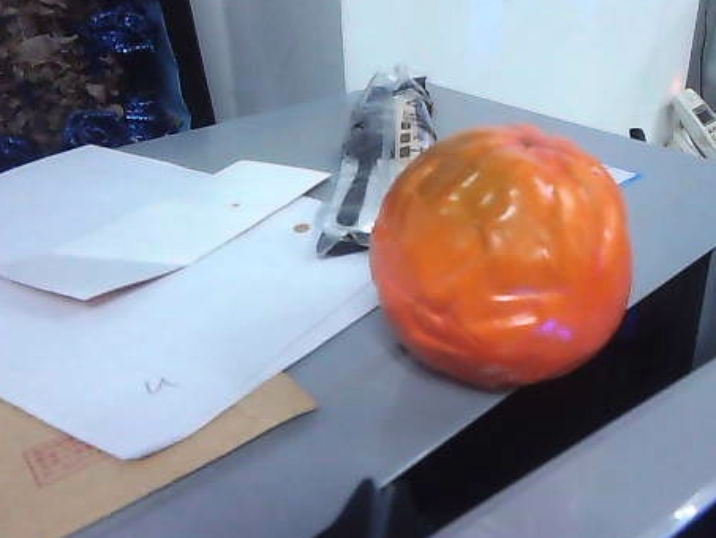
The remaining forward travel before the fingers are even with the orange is 8.9 cm.
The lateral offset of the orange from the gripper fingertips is 2.1 cm right.
